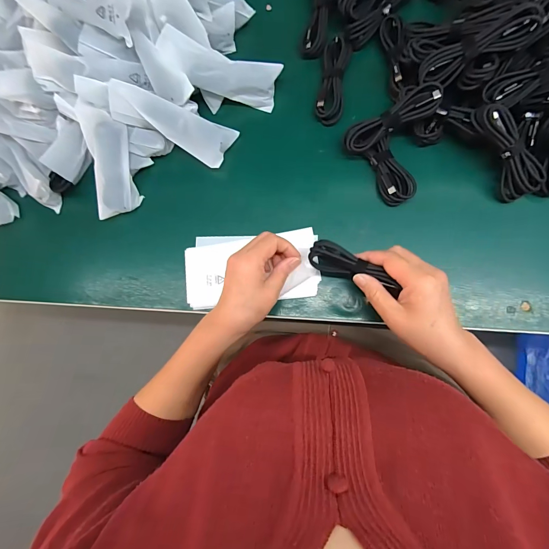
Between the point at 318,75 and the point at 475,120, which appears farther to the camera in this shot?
the point at 318,75

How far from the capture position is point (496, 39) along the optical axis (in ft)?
1.059

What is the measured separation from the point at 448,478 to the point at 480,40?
408 millimetres

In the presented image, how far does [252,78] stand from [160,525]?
0.455 metres

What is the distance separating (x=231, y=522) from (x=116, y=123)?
446 millimetres

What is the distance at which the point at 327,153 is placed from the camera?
1.340 feet

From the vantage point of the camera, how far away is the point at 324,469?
0.632 feet

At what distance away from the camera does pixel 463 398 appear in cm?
23.3

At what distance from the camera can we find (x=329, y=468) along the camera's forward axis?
7.61 inches

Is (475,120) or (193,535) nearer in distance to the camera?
(193,535)

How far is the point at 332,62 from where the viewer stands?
0.406 meters

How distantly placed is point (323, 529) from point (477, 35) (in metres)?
0.458

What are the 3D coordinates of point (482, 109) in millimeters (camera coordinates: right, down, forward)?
(227, -180, 338)

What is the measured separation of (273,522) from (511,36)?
48.0 centimetres

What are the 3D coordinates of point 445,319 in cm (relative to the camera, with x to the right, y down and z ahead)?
(16.0, 4.2, 29.0)

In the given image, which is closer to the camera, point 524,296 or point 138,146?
point 524,296

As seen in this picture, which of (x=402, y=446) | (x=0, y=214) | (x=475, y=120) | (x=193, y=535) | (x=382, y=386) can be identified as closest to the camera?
(x=193, y=535)

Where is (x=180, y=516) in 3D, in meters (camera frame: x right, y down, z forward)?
(-0.056, 0.143, 0.183)

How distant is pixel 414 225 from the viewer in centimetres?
38.5

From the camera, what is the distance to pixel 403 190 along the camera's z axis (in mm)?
374

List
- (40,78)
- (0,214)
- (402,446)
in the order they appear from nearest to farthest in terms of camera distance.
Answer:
(402,446) → (40,78) → (0,214)

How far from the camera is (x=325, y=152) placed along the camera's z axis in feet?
1.341

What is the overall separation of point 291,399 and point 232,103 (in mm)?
392
